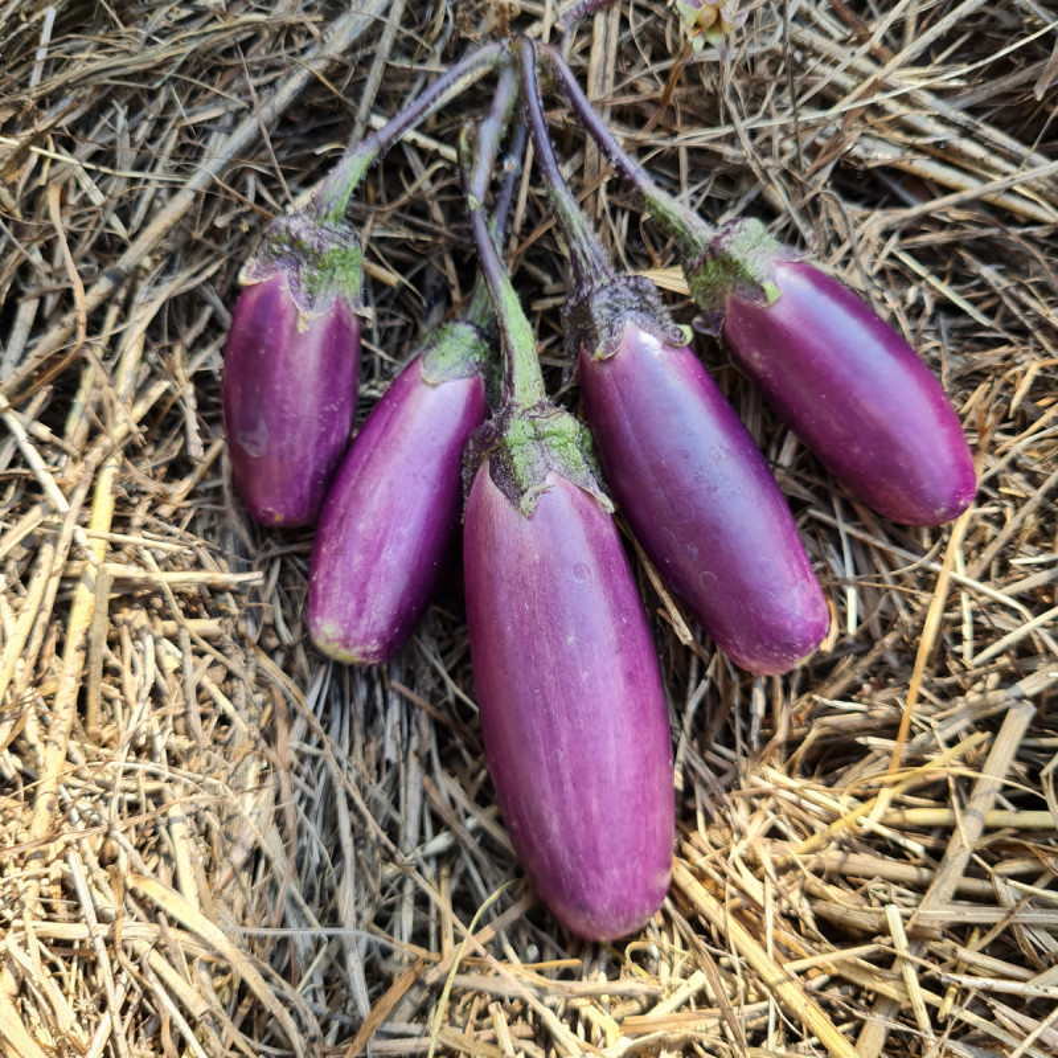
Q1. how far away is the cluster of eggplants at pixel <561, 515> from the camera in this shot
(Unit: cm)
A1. 27.0 cm.

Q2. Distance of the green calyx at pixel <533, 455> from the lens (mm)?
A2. 274 mm.

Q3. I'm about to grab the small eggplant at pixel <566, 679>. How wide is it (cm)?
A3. 3.9 cm.

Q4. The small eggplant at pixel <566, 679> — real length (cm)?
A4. 11.8 cm.

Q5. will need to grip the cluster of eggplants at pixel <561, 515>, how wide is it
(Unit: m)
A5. 0.173 m.

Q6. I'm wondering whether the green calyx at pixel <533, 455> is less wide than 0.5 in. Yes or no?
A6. No.

